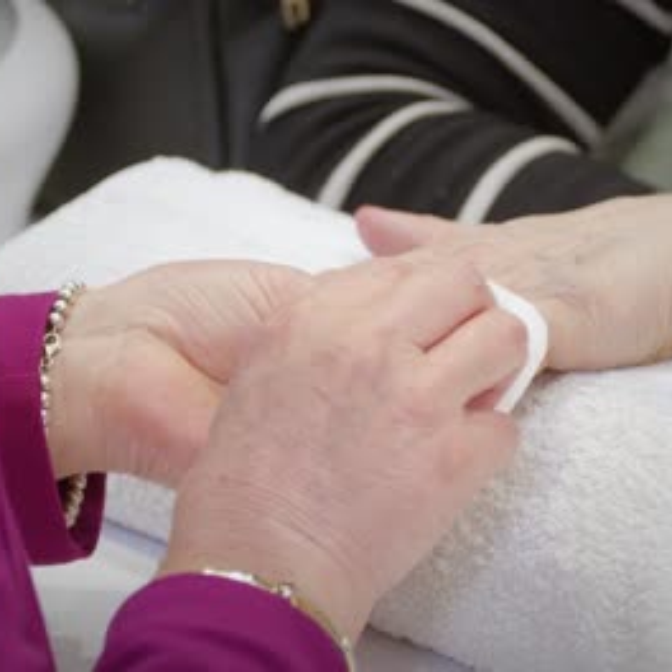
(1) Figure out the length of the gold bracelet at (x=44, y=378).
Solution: ~8.0 cm
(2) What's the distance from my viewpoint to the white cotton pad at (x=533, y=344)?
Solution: ~60.8 cm
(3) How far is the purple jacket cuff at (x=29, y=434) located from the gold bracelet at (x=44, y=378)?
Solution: ~2.0 cm
